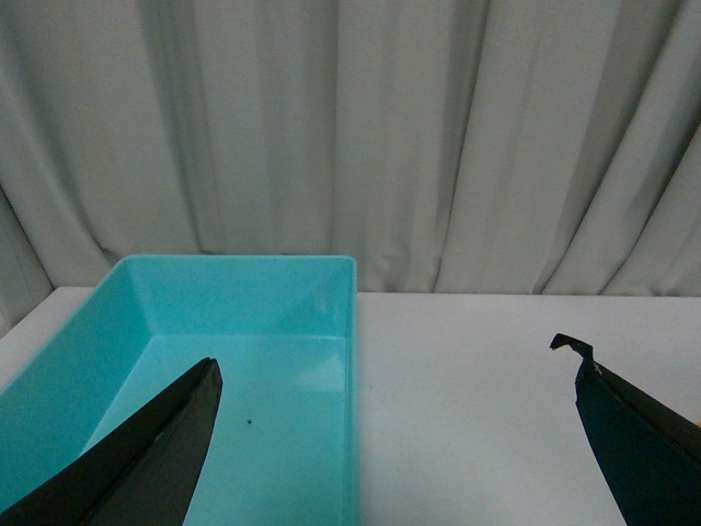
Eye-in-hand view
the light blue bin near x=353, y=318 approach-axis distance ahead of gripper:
9.1 inches.
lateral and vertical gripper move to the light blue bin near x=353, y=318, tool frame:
0.2 inches left / 6.2 inches down.
